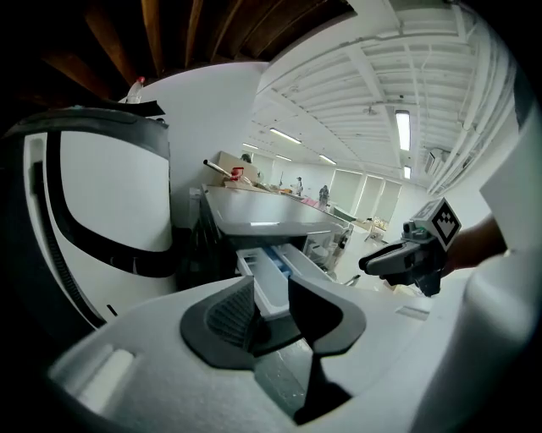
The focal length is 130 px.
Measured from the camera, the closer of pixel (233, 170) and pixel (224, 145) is pixel (233, 170).
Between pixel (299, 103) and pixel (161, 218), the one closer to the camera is pixel (161, 218).
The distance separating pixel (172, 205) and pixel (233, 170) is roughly 0.9 meters.
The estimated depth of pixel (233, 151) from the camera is 1.5 meters.
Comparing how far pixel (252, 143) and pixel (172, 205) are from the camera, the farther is pixel (252, 143).
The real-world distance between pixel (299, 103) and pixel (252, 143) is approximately 3.7 meters.
